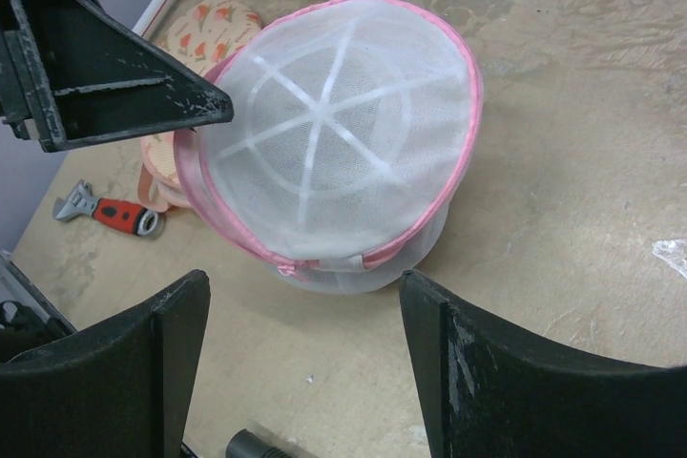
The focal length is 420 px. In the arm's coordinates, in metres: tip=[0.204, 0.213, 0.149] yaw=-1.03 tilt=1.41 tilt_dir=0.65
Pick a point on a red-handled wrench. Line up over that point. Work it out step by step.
Red-handled wrench: pixel (127, 217)
Spot straight below the gripper: (431, 348)
Error right in the picture ≈ -0.316 m
Error up in the picture ≈ 0.178 m
Picture right, in the arm's axes = (cos(yaw), sin(yaw)) = (cos(-1.03), sin(-1.03)) = (0.515, -0.857)
Picture up, in the arm's axes = (-sin(yaw), cos(yaw)) = (0.857, 0.515)
Move = error right · picture right + error up · picture up = -0.316 · (0.515, -0.857) + 0.178 · (0.857, 0.515) = (-0.010, 0.362) m
New position = tip + move = (0.204, 0.213) + (-0.010, 0.362) = (0.194, 0.575) m
Distance to move = √((-0.010)² + 0.362²) = 0.362 m
Lined up to begin with (within 0.02 m)? 0.362 ≥ 0.02, so no
